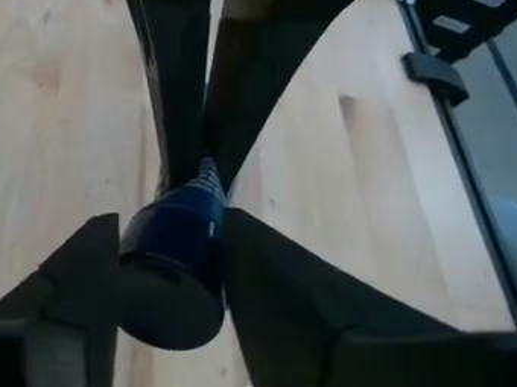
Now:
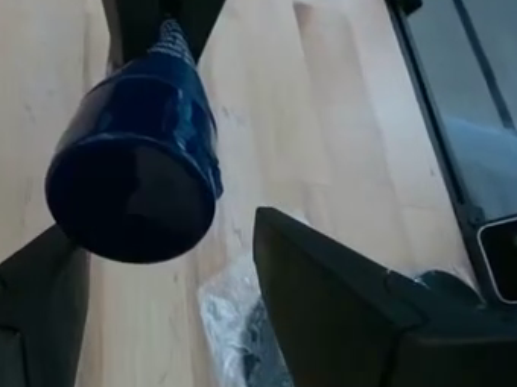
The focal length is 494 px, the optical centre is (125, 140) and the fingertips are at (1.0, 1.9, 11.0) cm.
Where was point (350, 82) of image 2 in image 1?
[396, 171]
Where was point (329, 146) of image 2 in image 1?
[375, 236]
